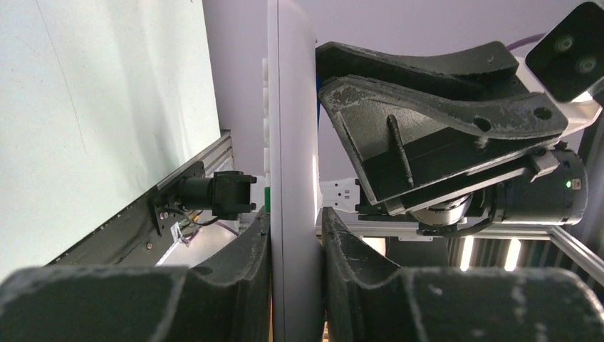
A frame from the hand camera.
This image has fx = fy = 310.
Q: Ranking pixel (113, 180) and pixel (535, 137) by distance from the camera, which comes out farther?
A: pixel (113, 180)
Q: How far is pixel (273, 80) from me, looking through this camera? Say it as you would aloud.
A: one hundred six millimetres
Q: Which is closer to where the photo was taken from, pixel (580, 55) or pixel (45, 142)?
A: pixel (580, 55)
Q: Pixel (116, 174) closer than 600 millimetres to the lens? (Y/N)
A: Y
Q: How far off is pixel (535, 137) from pixel (116, 174)? Say it as you would aloud.
A: four hundred sixty-two millimetres
